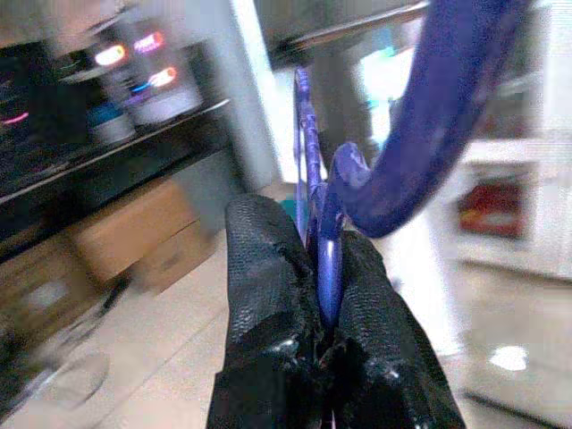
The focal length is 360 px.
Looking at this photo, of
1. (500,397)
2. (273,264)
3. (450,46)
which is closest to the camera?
(450,46)

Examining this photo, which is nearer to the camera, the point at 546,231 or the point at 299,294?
the point at 299,294

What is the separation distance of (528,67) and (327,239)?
42.15 inches

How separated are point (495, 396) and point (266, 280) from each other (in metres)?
1.049

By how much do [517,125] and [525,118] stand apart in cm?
2.8

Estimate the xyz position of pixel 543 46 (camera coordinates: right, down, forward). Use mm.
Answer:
(590, -376, 818)

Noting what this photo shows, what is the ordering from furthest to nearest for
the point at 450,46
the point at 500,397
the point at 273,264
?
the point at 500,397
the point at 273,264
the point at 450,46

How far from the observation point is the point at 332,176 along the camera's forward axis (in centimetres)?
6.4

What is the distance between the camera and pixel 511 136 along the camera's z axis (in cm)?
97.0

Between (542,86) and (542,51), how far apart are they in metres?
0.079

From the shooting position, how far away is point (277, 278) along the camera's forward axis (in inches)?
2.68

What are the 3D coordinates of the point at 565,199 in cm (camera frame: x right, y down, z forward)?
(73.4, -2.9, 93.8)

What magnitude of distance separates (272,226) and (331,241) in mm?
20

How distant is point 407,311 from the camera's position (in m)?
0.065

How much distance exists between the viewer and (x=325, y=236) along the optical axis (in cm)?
6.8

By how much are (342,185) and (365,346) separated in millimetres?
27

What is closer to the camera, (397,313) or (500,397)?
(397,313)

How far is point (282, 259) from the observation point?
0.239ft

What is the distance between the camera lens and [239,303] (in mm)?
65

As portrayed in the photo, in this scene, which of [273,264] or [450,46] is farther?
[273,264]

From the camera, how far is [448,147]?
54mm

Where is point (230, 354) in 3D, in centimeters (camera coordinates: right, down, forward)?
(-0.9, 2.4, 5.9)

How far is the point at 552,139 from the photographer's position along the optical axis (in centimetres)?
89.0
